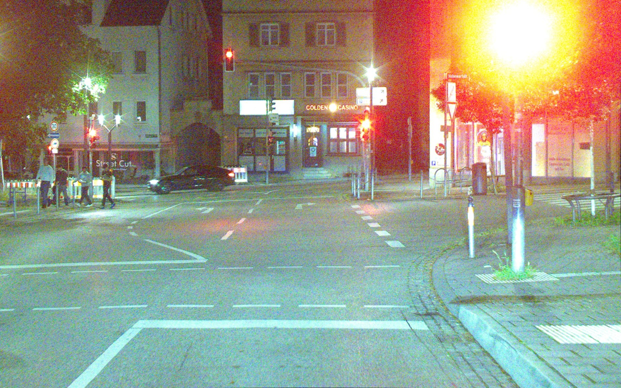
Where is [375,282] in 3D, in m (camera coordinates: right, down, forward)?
(0.85, 1.18, 14.22)

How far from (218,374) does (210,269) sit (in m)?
7.94

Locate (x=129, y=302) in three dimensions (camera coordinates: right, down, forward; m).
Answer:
(-1.99, 1.24, 12.31)

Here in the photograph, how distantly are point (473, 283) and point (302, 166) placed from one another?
55706 millimetres

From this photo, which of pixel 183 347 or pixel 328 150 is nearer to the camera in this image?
pixel 183 347

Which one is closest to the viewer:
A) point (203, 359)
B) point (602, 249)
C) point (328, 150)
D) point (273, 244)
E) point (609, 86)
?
point (203, 359)

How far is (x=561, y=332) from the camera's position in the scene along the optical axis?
9133mm

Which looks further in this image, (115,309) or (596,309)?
(115,309)

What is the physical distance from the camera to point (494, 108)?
3814cm

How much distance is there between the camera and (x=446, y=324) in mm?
10876

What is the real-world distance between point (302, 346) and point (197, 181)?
5111 centimetres

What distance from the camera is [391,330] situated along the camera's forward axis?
1033 centimetres

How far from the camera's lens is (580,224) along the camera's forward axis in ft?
71.7

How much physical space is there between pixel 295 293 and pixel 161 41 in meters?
56.4

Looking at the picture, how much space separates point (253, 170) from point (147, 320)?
184 feet

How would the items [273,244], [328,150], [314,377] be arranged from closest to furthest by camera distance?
1. [314,377]
2. [273,244]
3. [328,150]

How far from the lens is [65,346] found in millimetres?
9379

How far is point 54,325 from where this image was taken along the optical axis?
10684 millimetres

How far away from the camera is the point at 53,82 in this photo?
131 feet

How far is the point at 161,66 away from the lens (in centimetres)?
6799

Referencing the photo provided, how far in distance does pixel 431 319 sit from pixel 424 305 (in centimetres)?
112

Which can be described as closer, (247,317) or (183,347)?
(183,347)

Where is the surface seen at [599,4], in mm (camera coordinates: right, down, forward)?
(2652, -1684, 10101)
